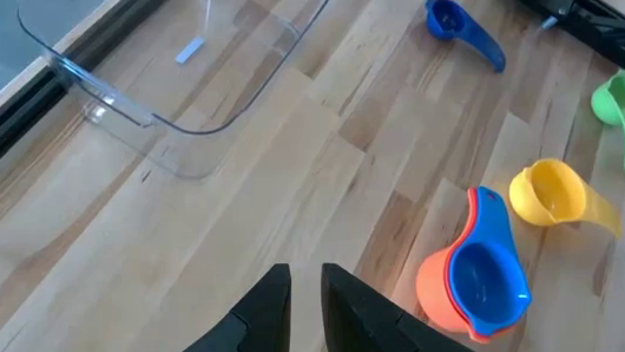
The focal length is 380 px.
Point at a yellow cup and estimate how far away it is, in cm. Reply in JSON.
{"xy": [553, 200], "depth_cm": 42.6}
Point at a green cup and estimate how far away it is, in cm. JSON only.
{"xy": [619, 96], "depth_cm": 51.4}
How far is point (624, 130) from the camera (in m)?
0.523
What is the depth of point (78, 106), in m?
0.359
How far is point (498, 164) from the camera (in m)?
0.453
